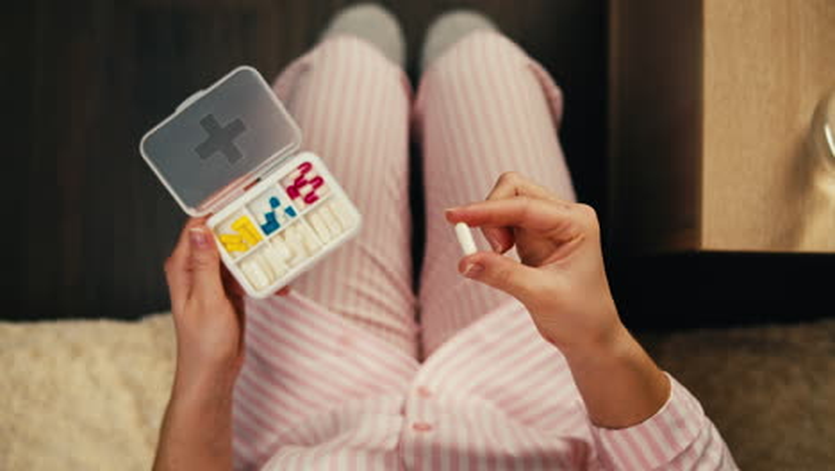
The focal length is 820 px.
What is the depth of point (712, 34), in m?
0.540
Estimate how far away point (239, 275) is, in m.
0.521
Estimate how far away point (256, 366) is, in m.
0.596
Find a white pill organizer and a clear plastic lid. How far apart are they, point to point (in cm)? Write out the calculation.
White pill organizer: pixel (250, 181), depth ≈ 54.2 cm
Clear plastic lid: pixel (220, 141), depth ≈ 54.1 cm
Gap across the image ≈ 3.3 cm
Depth gap = 54.2 - 54.1 = 0.1 cm
Straight-line distance = √(gap across the image² + depth gap²) = √(3.3² + 0.1²) = 3.3 cm
